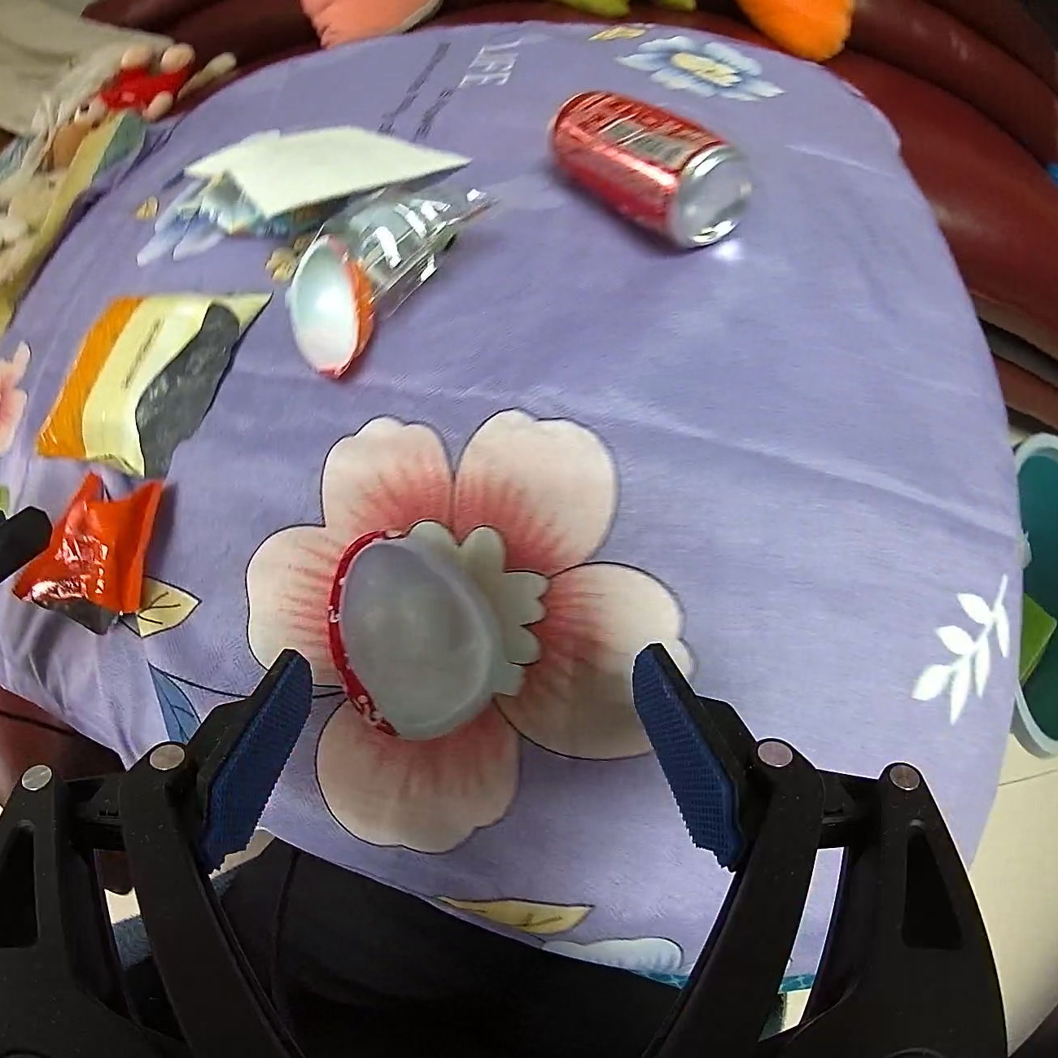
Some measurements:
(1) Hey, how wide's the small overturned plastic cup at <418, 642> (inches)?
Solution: ~2.1 inches
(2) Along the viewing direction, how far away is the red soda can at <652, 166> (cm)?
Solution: ~15.9 centimeters
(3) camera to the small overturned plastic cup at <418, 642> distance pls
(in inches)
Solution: ~6.2 inches
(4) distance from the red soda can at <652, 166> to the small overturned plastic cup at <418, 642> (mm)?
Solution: ~208 millimeters
